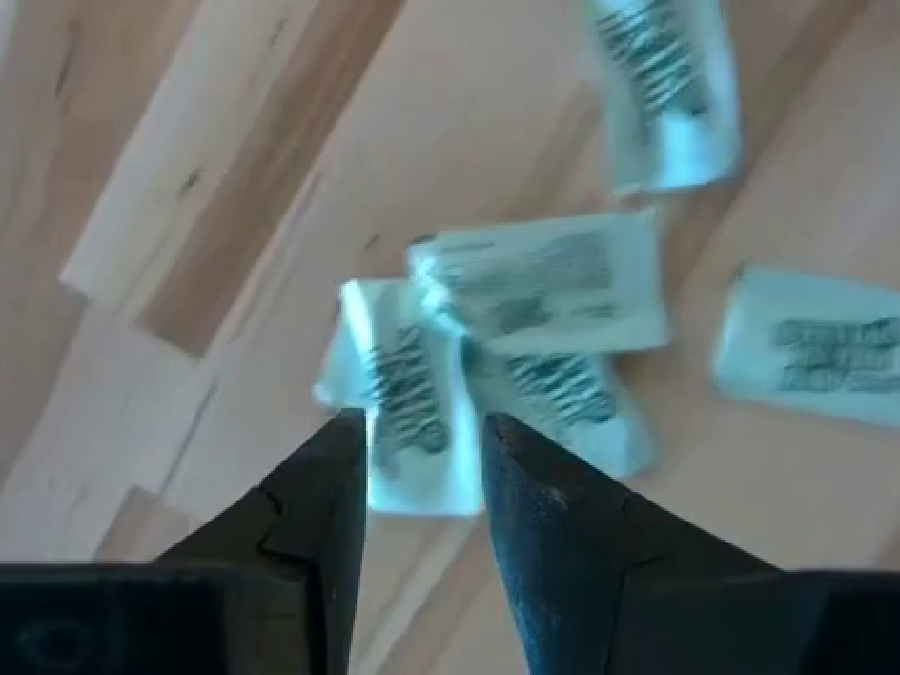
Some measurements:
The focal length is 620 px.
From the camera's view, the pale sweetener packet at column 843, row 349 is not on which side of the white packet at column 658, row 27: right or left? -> Left.
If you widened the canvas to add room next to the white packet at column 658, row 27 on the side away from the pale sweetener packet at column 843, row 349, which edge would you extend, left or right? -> Left.
